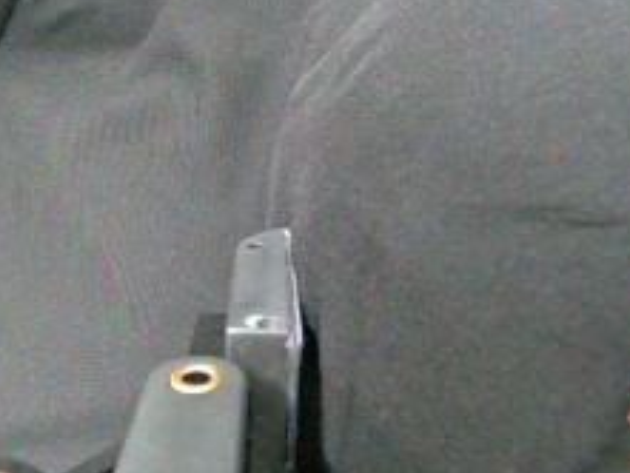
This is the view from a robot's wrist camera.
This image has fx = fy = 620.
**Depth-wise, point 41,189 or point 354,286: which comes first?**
The nearer one is point 354,286.

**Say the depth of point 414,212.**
Maybe 7.2 centimeters.

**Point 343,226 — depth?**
I'd estimate 8.1 centimeters.

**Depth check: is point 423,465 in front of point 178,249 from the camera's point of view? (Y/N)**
Y

